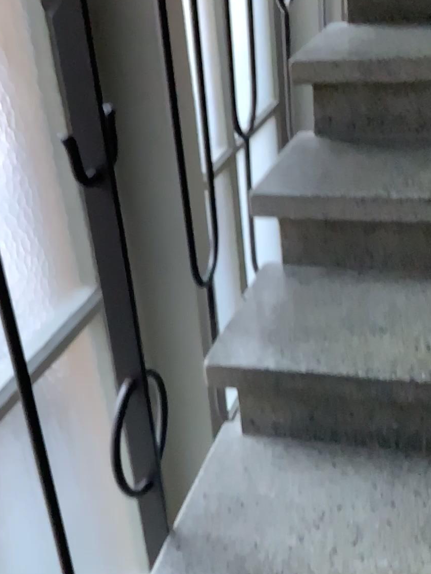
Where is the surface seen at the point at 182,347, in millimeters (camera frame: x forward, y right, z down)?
(1948, -78, 144)

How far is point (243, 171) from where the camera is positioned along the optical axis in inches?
107

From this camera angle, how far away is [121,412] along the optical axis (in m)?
1.11

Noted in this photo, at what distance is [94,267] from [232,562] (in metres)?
0.45

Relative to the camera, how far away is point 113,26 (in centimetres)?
165

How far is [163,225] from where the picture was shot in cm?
186

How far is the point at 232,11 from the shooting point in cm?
287

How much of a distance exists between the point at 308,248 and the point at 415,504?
547 mm

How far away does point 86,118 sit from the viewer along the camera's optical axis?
3.07ft

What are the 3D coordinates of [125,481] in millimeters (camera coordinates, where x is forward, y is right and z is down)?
(1228, -135, 292)

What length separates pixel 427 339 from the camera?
1.26m

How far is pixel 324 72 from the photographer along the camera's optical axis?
1.66 m

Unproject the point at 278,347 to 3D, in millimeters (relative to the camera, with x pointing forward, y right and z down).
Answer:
(1298, 100, 96)

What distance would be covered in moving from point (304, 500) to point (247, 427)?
0.62 ft

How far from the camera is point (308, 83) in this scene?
1711 mm
